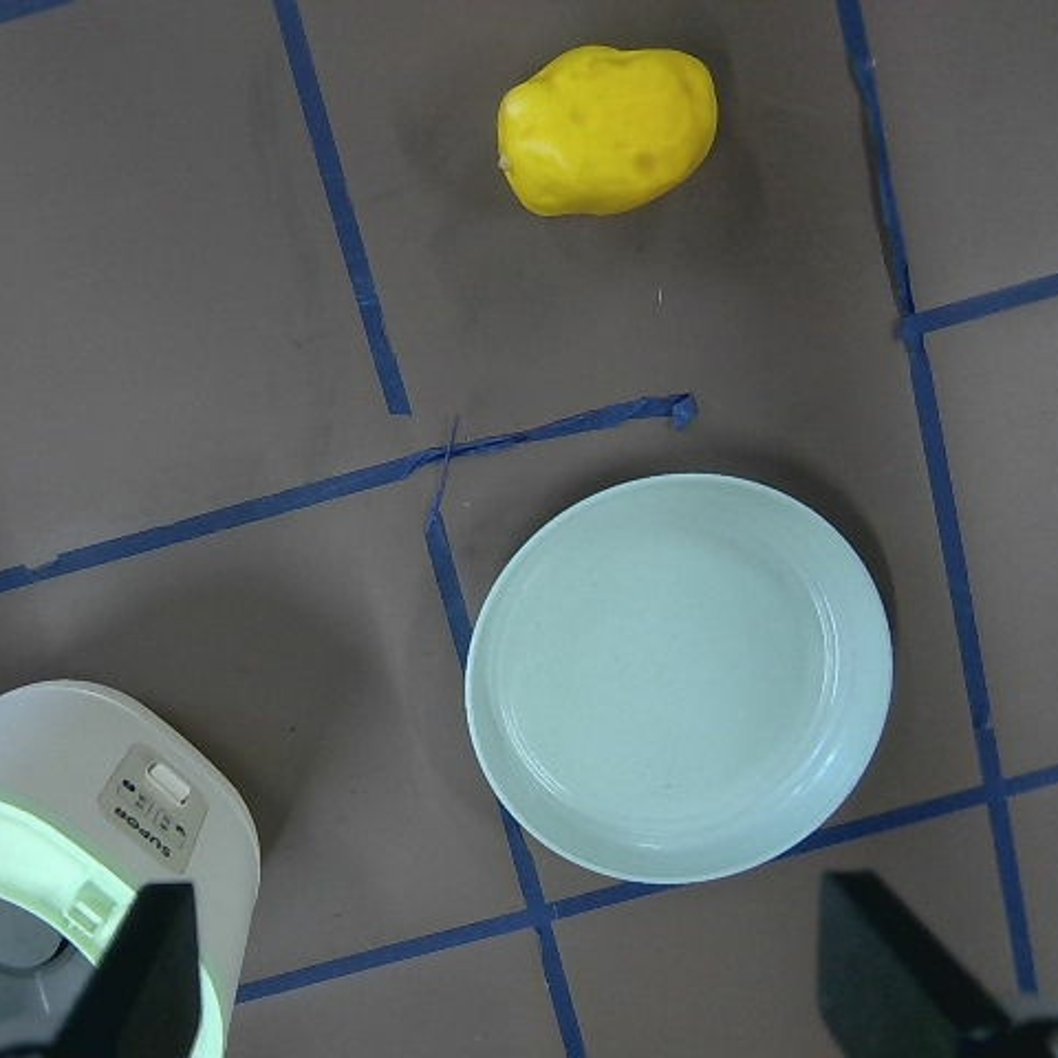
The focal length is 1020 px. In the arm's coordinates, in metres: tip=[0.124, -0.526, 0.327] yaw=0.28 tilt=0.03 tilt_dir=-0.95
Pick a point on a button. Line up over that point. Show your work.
Button: pixel (168, 781)
Where the gripper would land: (446, 567)
Error right in the image ≈ -0.120 m
Error up in the image ≈ -0.079 m
Image right, in the arm's axes = (cos(yaw), sin(yaw)) = (cos(0.28), sin(0.28)) = (0.961, 0.276)
Image up, in the arm's axes = (-sin(yaw), cos(yaw)) = (-0.276, 0.961)
Move = error right * image right + error up * image up = -0.120 * (0.961, 0.276) + (-0.079) * (-0.276, 0.961) = (-0.094, -0.109) m
Target = tip + move = (0.124, -0.526) + (-0.094, -0.109) = (0.030, -0.635) m
Distance to move = sqrt((-0.094)^2 + (-0.109)^2) = 0.144 m
Lined up already (within 0.02 m)? 0.144 >= 0.02, so no
